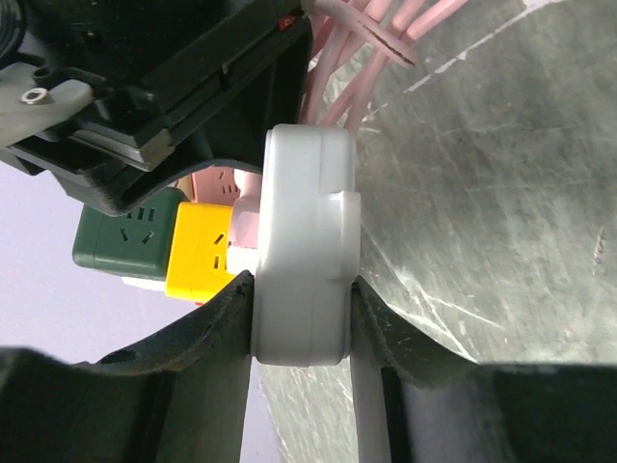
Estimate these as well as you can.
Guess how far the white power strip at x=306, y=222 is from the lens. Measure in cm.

about 13.2 cm

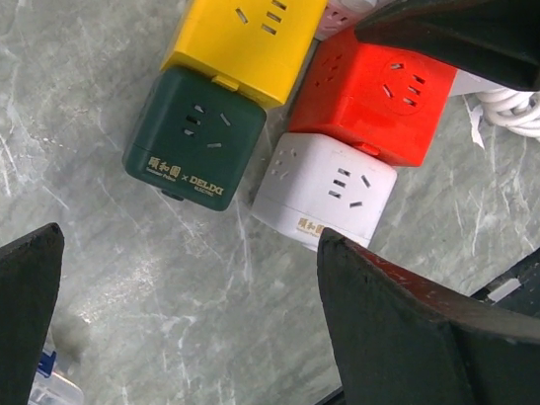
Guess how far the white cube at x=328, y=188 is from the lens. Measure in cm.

about 22.4 cm

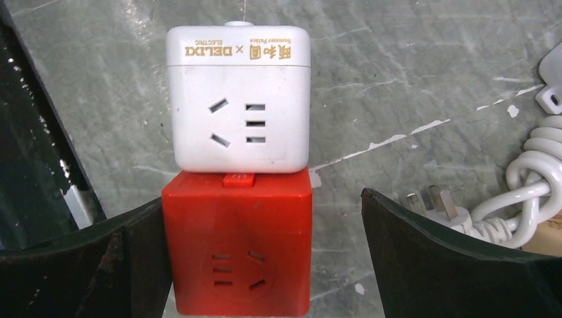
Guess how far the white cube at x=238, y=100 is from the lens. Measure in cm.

about 11.0 cm

